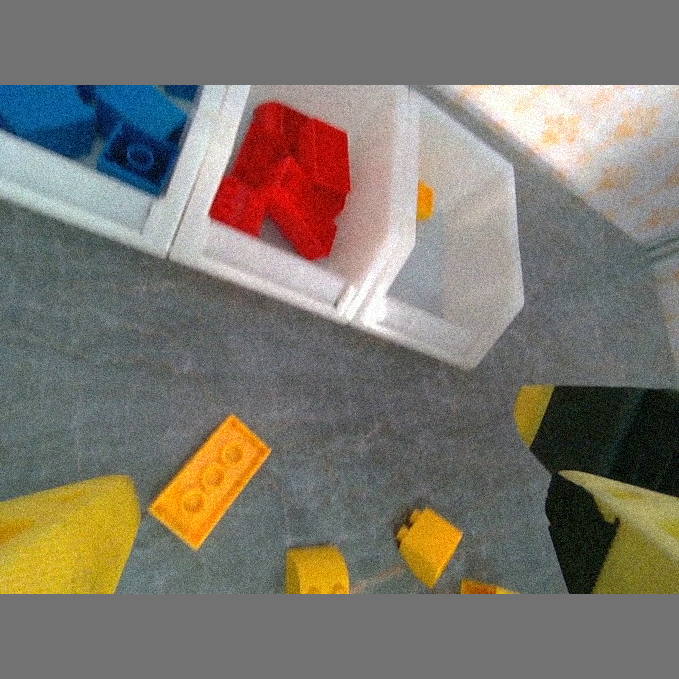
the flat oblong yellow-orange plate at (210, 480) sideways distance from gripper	69 mm to the left
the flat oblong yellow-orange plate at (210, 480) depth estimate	224 mm
